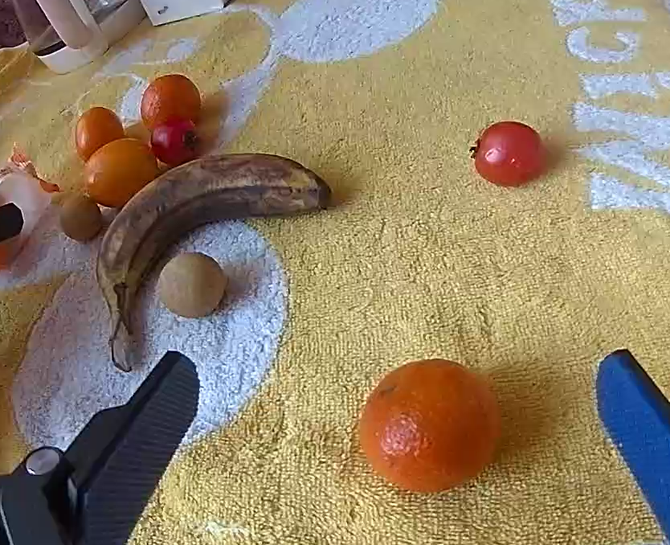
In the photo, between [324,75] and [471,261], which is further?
[324,75]

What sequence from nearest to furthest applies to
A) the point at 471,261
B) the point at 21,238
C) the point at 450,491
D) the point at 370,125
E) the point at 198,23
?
the point at 450,491
the point at 471,261
the point at 370,125
the point at 21,238
the point at 198,23

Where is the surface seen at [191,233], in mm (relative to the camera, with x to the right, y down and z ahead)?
(-70, -18, 234)

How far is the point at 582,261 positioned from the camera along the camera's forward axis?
165 millimetres

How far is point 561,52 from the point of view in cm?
23.9

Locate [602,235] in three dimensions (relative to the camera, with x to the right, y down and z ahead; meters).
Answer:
(0.101, -0.012, 0.167)

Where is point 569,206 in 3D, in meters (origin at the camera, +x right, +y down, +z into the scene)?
(0.093, -0.025, 0.180)

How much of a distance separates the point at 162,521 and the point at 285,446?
0.174ft

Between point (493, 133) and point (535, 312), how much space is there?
0.075 m

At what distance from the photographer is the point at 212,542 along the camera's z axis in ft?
0.459

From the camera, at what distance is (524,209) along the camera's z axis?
186mm

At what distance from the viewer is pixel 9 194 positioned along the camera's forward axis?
0.834ft

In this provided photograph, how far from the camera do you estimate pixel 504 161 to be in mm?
185

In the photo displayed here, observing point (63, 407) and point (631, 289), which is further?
point (63, 407)

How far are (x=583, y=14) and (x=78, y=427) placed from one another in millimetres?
360

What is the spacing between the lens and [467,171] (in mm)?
209

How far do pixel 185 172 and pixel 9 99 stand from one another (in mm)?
434

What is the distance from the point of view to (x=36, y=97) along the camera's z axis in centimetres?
43.1

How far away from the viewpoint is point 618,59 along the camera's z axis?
221mm

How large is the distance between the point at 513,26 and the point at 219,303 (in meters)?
0.240

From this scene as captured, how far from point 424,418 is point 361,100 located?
7.56 inches

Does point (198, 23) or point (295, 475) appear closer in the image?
point (295, 475)

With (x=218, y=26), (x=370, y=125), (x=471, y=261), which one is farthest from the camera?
(x=218, y=26)
